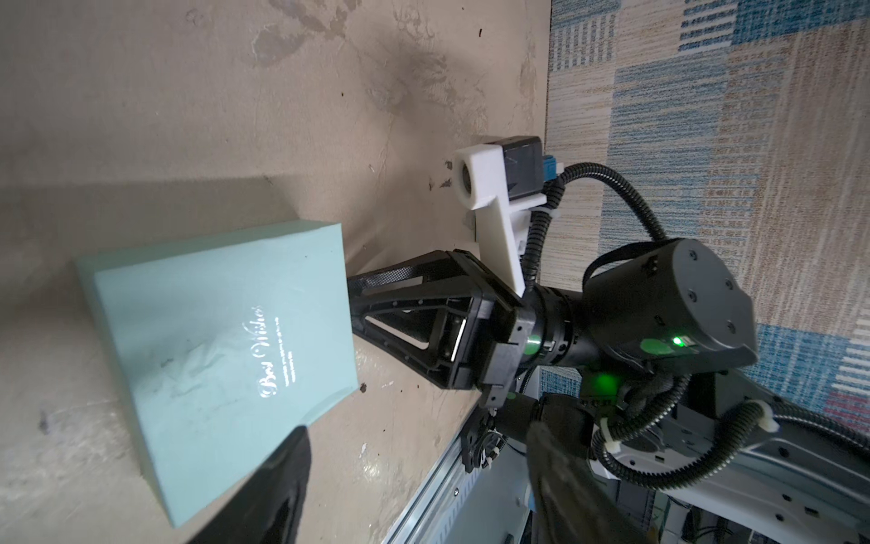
Using the gripper's own axes, the move from the fingertips to the mint jewelry box at 222,329 is 7.2 cm left, 1.9 cm up and 2.6 cm forward.
